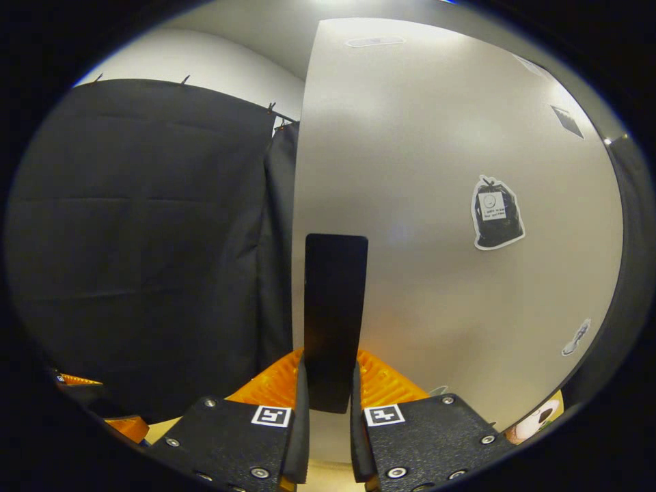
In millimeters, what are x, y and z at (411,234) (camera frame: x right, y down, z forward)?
(54, -9, 136)

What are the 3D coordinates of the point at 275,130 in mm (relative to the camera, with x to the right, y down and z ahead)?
(-336, -840, 1184)

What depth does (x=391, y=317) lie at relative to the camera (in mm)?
141

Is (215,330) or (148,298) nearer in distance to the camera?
(148,298)

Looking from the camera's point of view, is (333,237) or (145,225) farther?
(145,225)

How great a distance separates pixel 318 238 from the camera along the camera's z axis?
4.53 inches

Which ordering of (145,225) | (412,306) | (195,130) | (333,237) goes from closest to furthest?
(333,237), (412,306), (145,225), (195,130)

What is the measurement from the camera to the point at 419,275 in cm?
13.5

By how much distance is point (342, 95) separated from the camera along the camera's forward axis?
141 mm

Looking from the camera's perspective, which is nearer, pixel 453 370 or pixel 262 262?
pixel 453 370

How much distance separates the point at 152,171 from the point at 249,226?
568mm

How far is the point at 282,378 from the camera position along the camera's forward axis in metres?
0.097

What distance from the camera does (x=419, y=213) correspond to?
0.134 metres

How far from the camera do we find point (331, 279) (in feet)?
0.375

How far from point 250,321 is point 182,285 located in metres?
0.386

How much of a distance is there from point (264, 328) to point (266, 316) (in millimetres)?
70

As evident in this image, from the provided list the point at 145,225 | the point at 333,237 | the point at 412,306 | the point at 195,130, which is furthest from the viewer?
the point at 195,130

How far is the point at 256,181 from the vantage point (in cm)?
108.4

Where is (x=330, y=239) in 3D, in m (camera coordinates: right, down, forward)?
(0.001, -0.004, 0.114)

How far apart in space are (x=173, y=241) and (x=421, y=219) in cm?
90.8

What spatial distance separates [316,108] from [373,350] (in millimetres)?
223

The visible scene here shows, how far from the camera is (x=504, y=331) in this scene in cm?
11.3

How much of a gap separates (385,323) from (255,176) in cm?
114.2
